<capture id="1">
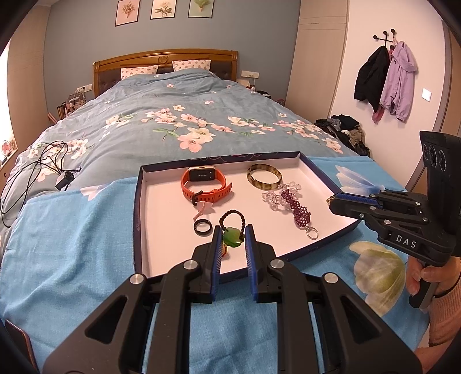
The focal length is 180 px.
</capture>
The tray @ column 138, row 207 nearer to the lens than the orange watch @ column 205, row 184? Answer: Yep
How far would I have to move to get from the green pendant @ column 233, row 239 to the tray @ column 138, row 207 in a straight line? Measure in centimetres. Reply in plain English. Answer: distance from the green pendant @ column 233, row 239 to the tray @ column 138, row 207 is roughly 13.5 cm
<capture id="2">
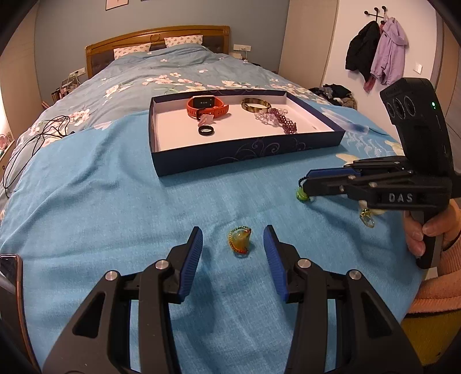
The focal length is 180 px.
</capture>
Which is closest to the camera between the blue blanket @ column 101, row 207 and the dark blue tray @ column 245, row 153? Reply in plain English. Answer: Of the blue blanket @ column 101, row 207 and the dark blue tray @ column 245, row 153, nearest the camera position is the blue blanket.
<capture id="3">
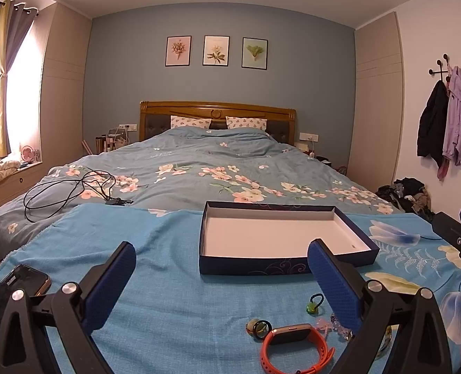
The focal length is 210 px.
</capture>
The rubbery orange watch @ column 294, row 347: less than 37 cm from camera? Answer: Yep
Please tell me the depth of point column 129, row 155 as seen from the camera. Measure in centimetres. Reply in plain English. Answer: The camera is separated from point column 129, row 155 by 126.3 cm.
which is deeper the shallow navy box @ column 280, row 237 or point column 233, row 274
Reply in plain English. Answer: For the shallow navy box @ column 280, row 237 versus point column 233, row 274, the deeper object is the shallow navy box @ column 280, row 237.
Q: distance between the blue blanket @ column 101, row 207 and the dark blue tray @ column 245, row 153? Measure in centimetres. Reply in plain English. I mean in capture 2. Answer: The real-world distance between the blue blanket @ column 101, row 207 and the dark blue tray @ column 245, row 153 is approximately 17.2 cm.
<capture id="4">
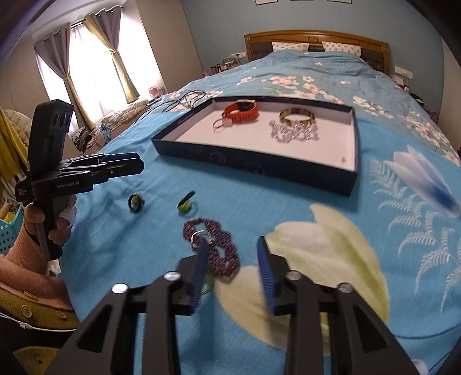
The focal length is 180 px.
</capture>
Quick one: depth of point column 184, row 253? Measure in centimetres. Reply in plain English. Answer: The distance between the lens and point column 184, row 253 is 15.0 cm.
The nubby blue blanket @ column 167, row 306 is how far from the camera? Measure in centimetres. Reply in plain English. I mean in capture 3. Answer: The nubby blue blanket @ column 167, row 306 sits 21.4 cm from the camera.
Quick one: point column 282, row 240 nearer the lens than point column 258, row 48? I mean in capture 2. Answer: Yep
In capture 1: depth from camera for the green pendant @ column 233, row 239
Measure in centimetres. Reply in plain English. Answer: In camera coordinates, the green pendant @ column 233, row 239 has a depth of 12.7 cm.
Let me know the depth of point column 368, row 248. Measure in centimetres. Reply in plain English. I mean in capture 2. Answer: The camera is separated from point column 368, row 248 by 13.8 cm.
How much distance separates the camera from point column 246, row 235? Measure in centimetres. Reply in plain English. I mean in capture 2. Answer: The estimated depth of point column 246, row 235 from the camera is 12.9 cm.
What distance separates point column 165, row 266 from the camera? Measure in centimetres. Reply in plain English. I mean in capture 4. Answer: Point column 165, row 266 sits 14.4 cm from the camera.
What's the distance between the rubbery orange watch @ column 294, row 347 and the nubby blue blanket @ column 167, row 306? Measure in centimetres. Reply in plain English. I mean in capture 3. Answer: The 3D distance between the rubbery orange watch @ column 294, row 347 and the nubby blue blanket @ column 167, row 306 comes to 14.9 cm.
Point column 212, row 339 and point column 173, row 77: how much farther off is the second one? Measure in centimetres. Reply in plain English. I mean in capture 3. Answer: Point column 173, row 77 sits deeper in the scene than point column 212, row 339, by 203.8 cm.
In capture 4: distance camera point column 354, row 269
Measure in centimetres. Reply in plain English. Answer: Point column 354, row 269 is at a depth of 10.3 cm.
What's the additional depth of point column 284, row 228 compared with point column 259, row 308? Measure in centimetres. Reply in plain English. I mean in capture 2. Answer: Behind point column 259, row 308, at a greater camera distance, sits point column 284, row 228, by 5.0 cm.
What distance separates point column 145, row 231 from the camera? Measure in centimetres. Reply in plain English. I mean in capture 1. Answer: Measured from the camera, point column 145, row 231 is 19.6 cm away.
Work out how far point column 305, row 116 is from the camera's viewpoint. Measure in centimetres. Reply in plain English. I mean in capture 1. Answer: Relative to the camera, point column 305, row 116 sits at a depth of 212.2 cm.
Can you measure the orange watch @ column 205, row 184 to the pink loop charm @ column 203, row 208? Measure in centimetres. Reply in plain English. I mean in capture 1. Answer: The pink loop charm @ column 203, row 208 lies at a distance from the orange watch @ column 205, row 184 of about 5.6 cm.
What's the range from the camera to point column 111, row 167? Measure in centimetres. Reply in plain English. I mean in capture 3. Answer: In camera coordinates, point column 111, row 167 has a depth of 103.4 cm.
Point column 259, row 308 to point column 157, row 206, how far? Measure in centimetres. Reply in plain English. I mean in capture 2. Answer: From point column 259, row 308 to point column 157, row 206 it is 12.4 cm.
